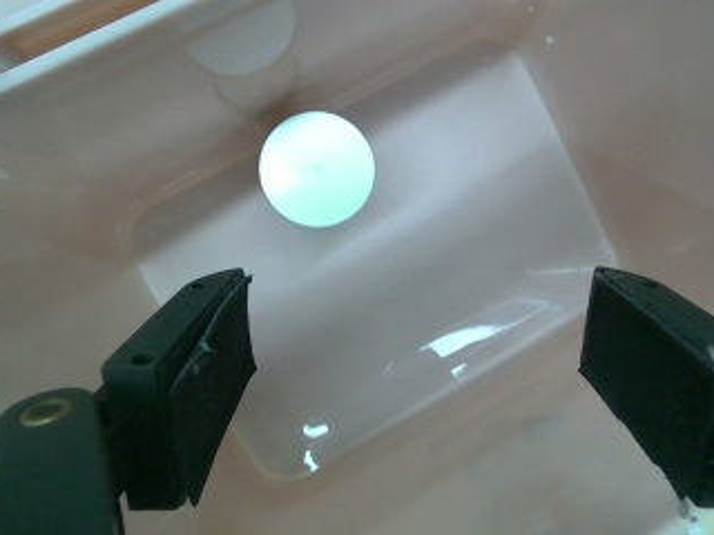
In terms of distance to the camera, between the spot at (248, 105) and the spot at (320, 475) the larger belongs to the spot at (320, 475).
The spot at (3, 88) sits 95 mm from the camera.
The distance between the camera and the spot at (32, 366) comes out to 121 mm.
From the lens, the spot at (266, 388) is about 226 mm away.
Looking through the camera, the spot at (480, 326) is about 234 mm away.
The estimated depth of the spot at (286, 85) from the camera is 205 mm.
